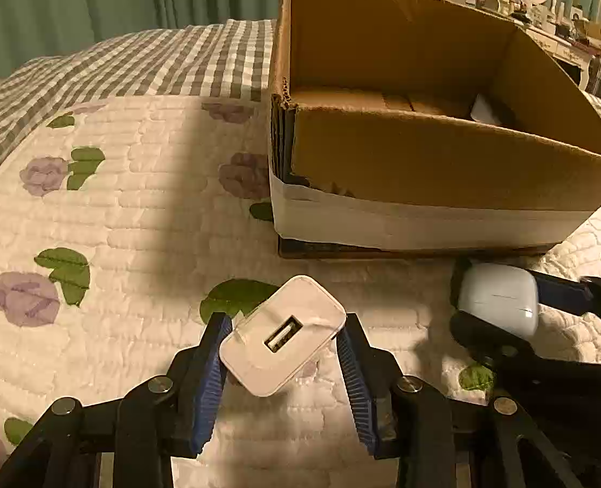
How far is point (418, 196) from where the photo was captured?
137mm

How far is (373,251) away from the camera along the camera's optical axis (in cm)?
18.6

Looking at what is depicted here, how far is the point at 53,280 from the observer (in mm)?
151

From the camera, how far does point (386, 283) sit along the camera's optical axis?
0.624 feet

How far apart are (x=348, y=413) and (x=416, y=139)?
122 mm

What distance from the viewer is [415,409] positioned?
69 millimetres

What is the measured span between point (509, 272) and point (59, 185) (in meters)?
0.30

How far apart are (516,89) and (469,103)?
2.40 inches

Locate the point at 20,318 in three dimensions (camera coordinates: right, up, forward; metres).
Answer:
(-0.147, -0.040, 0.125)

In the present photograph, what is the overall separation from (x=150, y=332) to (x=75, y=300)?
49 millimetres

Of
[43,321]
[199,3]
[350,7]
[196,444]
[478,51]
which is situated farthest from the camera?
[199,3]

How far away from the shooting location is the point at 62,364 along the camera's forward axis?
123 mm

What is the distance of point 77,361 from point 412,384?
0.487 feet

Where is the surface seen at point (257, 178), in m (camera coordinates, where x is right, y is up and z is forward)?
(-0.029, 0.044, 0.221)

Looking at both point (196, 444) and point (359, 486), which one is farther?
point (359, 486)

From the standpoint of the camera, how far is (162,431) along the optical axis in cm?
6.4

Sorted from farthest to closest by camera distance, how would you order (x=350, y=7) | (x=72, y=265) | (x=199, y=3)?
(x=199, y=3), (x=350, y=7), (x=72, y=265)

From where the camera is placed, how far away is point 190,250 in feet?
0.61

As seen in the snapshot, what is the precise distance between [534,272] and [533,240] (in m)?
0.03

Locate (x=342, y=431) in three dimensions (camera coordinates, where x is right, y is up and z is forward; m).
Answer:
(0.020, -0.086, 0.135)

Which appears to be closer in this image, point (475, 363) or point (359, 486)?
point (359, 486)

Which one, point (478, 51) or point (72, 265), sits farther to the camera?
point (478, 51)

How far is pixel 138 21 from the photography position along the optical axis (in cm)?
139.2
